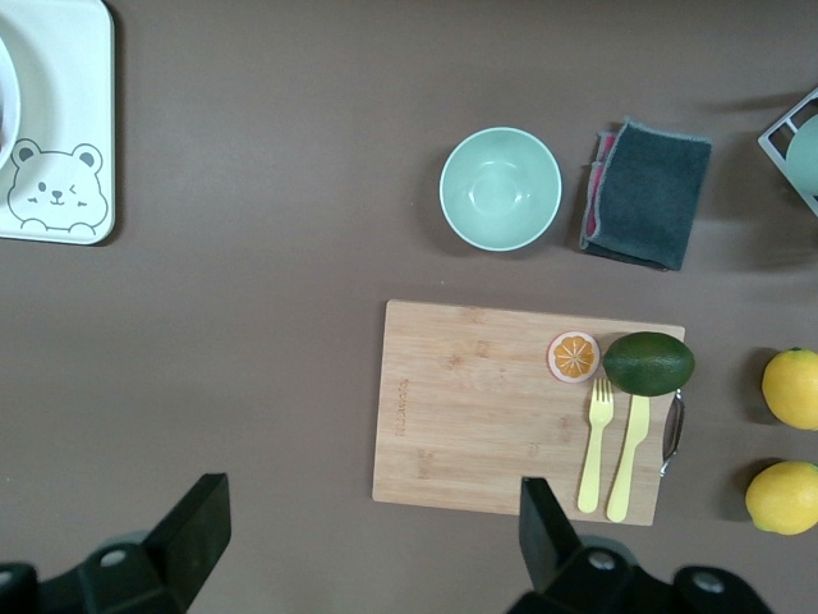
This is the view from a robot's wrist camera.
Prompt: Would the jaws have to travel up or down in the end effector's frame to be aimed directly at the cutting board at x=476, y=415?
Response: Move down.

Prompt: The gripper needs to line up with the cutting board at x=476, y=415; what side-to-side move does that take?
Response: 87 mm right, roughly.

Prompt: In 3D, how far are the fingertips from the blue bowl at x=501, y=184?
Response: About 425 mm.

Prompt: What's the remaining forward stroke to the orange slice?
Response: Estimated 379 mm.

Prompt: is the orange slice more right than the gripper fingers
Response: Yes.

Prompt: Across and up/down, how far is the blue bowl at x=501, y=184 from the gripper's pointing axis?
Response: Move the gripper 110 mm right and 149 mm up.

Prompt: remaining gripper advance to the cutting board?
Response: 390 mm in the pointing direction.

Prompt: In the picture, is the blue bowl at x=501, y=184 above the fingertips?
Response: Yes.

